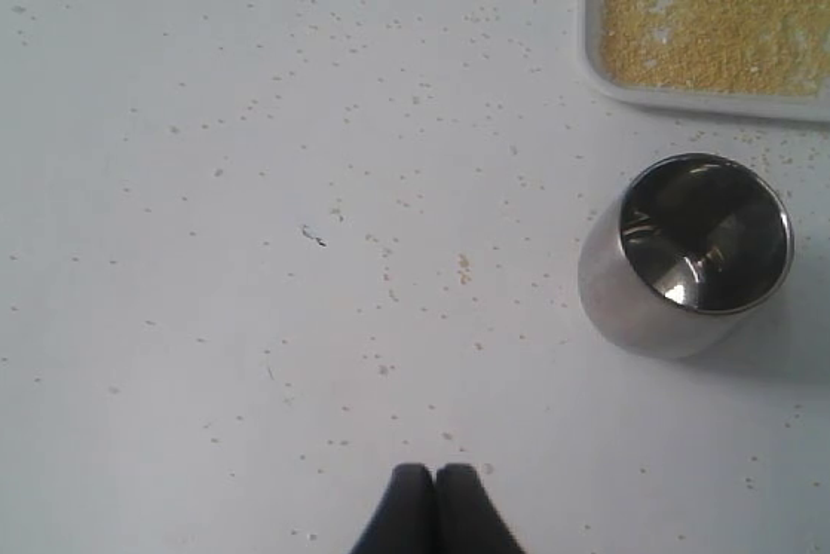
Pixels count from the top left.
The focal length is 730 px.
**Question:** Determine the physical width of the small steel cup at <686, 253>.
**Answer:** about 0.087 m

